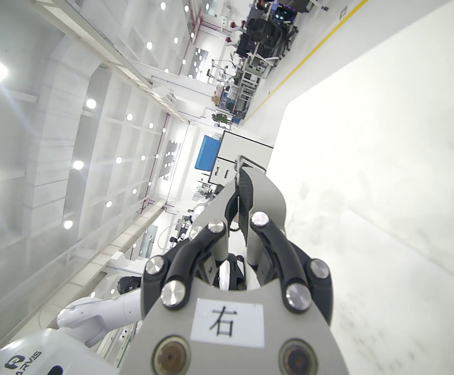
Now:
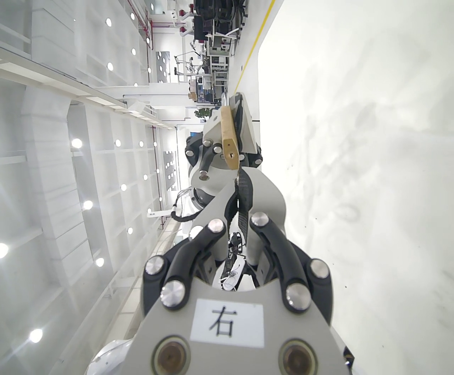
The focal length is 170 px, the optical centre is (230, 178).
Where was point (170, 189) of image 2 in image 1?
[162, 177]
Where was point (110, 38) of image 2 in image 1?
[159, 20]
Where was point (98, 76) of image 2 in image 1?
[135, 50]
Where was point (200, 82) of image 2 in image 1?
[226, 90]
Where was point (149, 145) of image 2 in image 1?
[158, 129]
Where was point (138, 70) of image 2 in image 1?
[173, 58]
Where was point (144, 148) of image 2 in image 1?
[152, 131]
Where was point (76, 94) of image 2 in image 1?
[108, 59]
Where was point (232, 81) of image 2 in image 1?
[256, 100]
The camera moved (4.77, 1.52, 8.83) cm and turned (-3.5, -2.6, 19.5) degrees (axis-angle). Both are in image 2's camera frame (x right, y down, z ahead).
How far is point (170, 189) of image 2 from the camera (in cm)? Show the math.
Match in image 1: (162, 177)
Lens distortion: small
With the camera's turn undone = (162, 177) rotated by (3.5, 2.6, -19.5) degrees = (173, 188)
Disparity in x = 173 - 170 = 3 px, too small to triangulate
Estimated depth ~ 645.8 cm
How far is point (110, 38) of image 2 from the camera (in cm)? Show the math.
Match in image 1: (159, 20)
Lens distortion: too large to triangulate
Estimated depth ~ 414.0 cm
